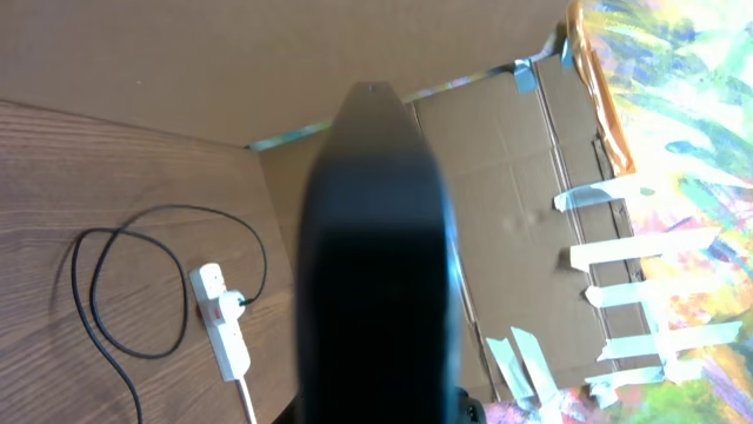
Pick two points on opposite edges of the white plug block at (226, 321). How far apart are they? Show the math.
Real size ≈ 20.8 cm
Opposite edges: (208, 264), (244, 373)
Size in pixels = √((244 − 208)² + (373 − 264)²) = 115 px
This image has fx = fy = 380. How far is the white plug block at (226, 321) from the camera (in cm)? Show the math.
Depth = focal length × real size / size in pixels = 380 × 20.8 / 115 = 68.7 cm
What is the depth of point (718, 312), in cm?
89.7
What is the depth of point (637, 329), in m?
0.929
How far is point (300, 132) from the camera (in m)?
1.007
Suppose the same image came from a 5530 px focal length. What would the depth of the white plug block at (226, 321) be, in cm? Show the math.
Depth = focal length × real size / size in pixels = 5530 × 20.8 / 115 = 1000.2 cm
